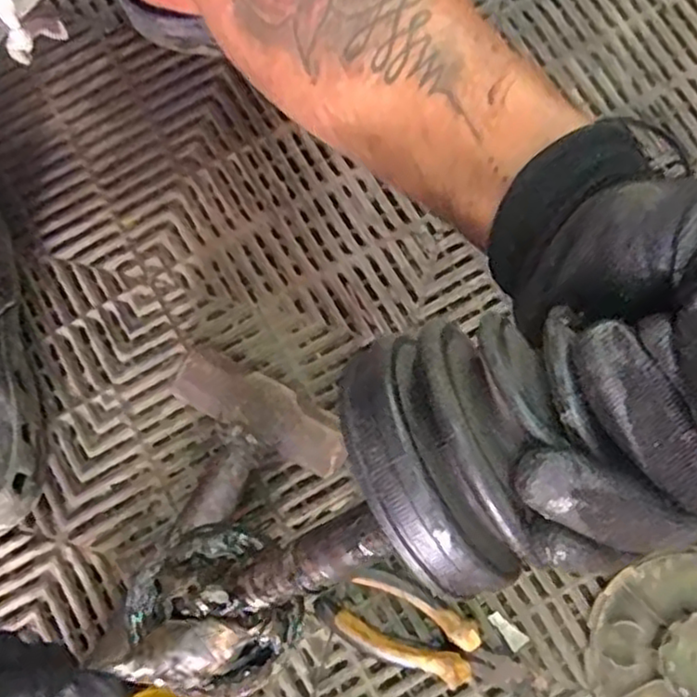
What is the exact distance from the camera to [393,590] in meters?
0.45

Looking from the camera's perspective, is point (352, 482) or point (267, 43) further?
point (352, 482)

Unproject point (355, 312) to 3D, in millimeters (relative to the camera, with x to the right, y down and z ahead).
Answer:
(6, -25, 531)

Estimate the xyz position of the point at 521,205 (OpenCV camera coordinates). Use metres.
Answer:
(0.059, -0.048, 0.248)

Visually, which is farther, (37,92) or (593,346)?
(37,92)

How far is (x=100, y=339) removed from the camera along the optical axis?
53.4 centimetres

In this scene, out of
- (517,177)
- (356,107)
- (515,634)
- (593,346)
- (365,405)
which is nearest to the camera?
(593,346)

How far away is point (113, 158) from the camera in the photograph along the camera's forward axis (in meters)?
0.57

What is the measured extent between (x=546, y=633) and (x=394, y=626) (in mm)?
103

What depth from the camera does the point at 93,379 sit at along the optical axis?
526 millimetres

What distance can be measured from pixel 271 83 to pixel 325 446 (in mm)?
233

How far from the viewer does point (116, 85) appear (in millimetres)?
591

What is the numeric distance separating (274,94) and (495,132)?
10.2 centimetres

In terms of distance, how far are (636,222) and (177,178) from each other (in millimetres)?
440

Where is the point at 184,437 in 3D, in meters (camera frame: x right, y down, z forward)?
(-0.118, 0.066, 0.510)

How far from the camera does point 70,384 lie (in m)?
0.53

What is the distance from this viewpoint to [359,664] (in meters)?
0.45

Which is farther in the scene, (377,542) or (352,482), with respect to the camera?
(352,482)

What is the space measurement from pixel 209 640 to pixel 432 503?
173 millimetres

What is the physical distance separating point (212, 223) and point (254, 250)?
1.58 inches

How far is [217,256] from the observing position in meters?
0.55

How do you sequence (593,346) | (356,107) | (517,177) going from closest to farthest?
(593,346) < (517,177) < (356,107)

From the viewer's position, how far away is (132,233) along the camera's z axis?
55.4cm
